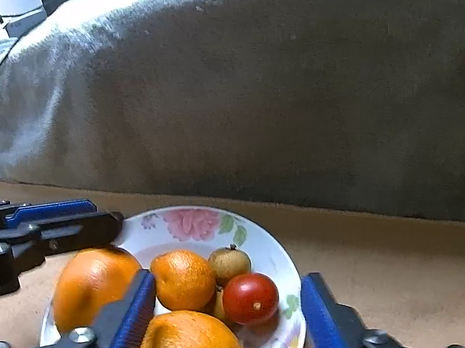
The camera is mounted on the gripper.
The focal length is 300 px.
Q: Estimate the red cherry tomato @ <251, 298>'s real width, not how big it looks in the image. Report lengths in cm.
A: 3.0
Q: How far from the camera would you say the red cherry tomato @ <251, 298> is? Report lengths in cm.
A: 15.0
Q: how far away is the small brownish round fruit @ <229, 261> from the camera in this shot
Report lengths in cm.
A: 17.9
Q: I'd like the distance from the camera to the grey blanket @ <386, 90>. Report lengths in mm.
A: 145
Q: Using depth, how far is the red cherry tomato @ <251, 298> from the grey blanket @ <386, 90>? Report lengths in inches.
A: 5.5
